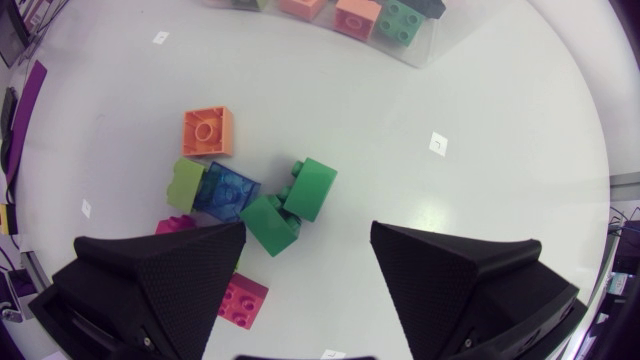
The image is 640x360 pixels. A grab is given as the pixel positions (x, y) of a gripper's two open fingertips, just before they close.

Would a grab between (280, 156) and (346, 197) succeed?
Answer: Yes

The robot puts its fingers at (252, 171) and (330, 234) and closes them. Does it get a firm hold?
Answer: Yes

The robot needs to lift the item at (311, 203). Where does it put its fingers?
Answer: [[268, 172], [322, 231]]

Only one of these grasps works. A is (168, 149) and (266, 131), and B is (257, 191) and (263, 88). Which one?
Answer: A

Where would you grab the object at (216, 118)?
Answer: [[181, 140], [247, 133]]

